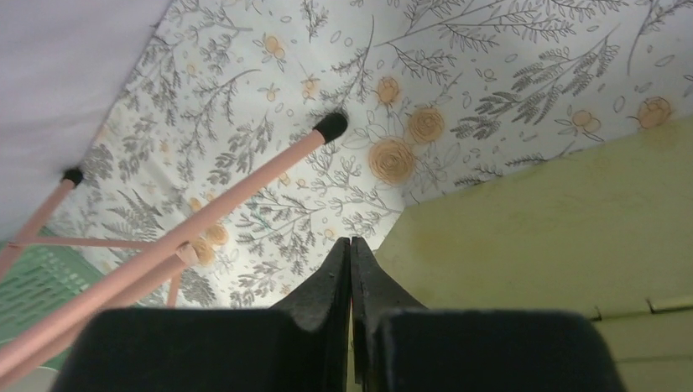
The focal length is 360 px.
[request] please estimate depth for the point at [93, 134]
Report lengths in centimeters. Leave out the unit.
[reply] 43.0
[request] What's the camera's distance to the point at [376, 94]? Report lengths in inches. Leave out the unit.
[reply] 11.2
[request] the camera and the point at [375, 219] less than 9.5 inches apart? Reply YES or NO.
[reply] NO
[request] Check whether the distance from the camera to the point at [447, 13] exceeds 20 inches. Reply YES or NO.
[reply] NO
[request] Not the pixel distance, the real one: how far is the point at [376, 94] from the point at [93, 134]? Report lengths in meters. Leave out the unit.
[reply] 0.353
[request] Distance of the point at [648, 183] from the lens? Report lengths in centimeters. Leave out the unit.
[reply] 16.5
